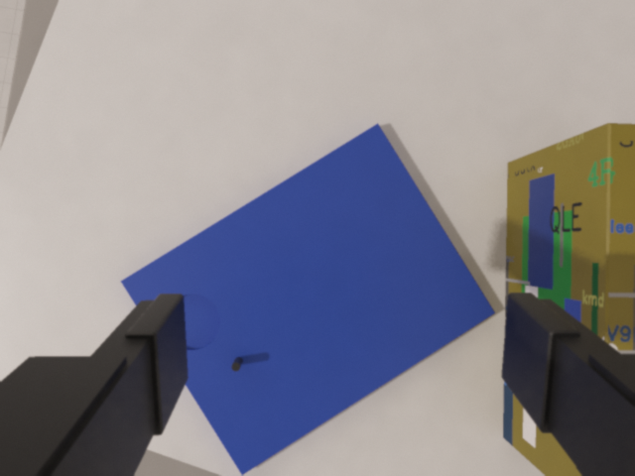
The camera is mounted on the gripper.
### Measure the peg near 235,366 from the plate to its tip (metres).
0.015 m

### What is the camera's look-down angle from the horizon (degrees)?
87 degrees

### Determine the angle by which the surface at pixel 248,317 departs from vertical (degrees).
90 degrees

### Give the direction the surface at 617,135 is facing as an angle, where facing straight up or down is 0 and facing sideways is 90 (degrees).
0 degrees

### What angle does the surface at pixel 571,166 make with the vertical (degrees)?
0 degrees

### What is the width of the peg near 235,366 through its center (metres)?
0.005 m

